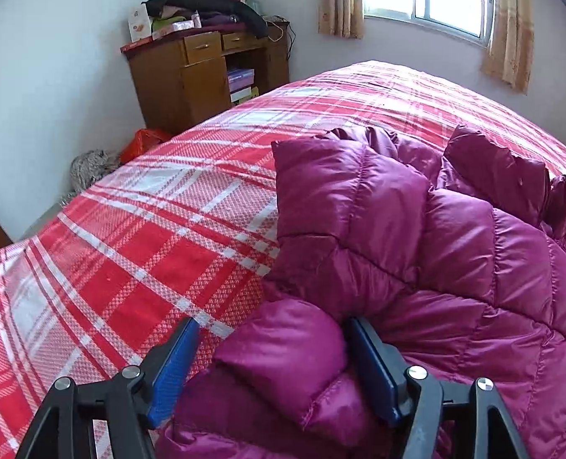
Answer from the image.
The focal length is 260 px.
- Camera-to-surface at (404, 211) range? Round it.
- Close to 4 inches.
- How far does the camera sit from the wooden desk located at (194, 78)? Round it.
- About 46 inches from the camera.
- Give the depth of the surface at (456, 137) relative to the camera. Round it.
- Looks like 8 inches.
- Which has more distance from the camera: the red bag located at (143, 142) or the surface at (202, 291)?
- My answer is the red bag located at (143, 142).
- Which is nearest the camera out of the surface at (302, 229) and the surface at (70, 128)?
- The surface at (302, 229) is closer to the camera.
